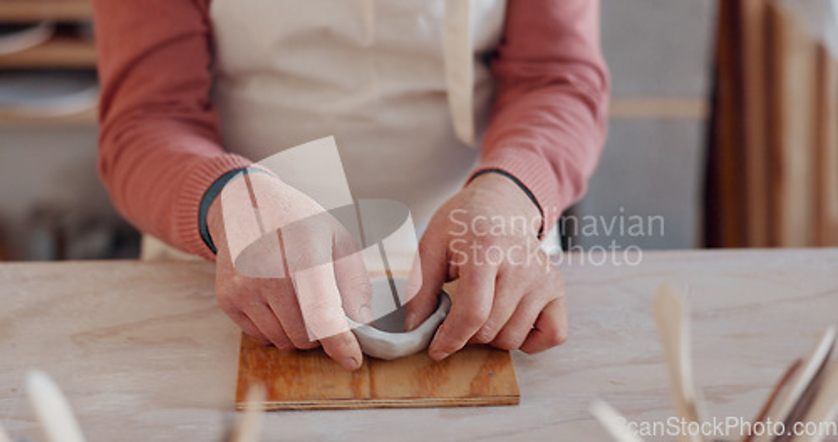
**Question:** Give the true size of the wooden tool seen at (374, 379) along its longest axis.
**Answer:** 234 mm.

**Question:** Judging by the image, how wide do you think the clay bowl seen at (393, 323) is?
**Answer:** 83 mm.

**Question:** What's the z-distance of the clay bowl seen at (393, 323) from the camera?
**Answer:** 1116 mm.

